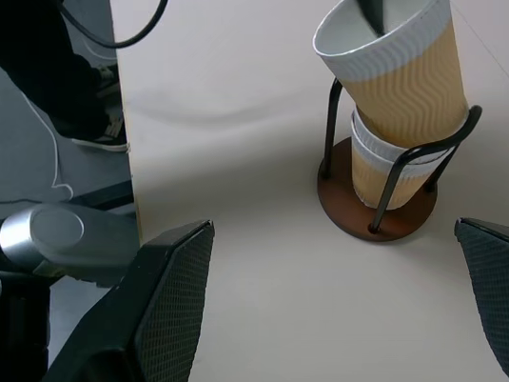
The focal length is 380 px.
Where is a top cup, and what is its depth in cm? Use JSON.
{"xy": [401, 75], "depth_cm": 18.7}
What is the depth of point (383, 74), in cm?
18.7
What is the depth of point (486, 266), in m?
0.088
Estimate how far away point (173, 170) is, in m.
0.352
